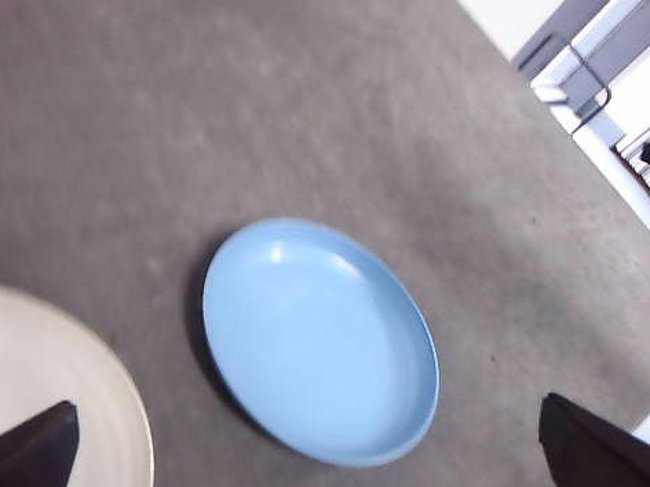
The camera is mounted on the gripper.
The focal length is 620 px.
> Which is further off, the point at (201,428) or the point at (401,3)?
The point at (401,3)
> Which is further off, the point at (109,208) or the point at (588,454)?
The point at (109,208)
> Which is further off, the point at (150,352) or the point at (439,223)?
The point at (439,223)
> How distant is the point at (150,352) from the point at (201,428) in cm?
5.8 centimeters
> Range to the point at (94,380) in cm?
36.3 centimeters
> Now find how far the point at (439,223) is from the point at (94,380). (in cm)
41.0 centimeters
> I'm wondering how far the point at (401,3) is from the point at (588,454). (in cm)
95.5 centimeters
